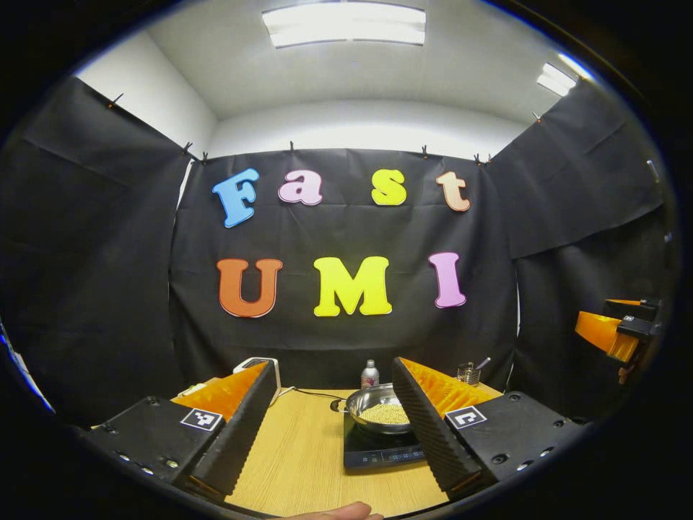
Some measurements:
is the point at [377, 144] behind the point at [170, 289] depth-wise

yep

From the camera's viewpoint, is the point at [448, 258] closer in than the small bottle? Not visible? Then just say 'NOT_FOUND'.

nope

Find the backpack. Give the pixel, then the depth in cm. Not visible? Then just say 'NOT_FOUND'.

NOT_FOUND

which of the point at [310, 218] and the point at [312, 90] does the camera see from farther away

the point at [312, 90]

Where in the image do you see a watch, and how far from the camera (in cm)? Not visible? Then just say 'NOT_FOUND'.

NOT_FOUND

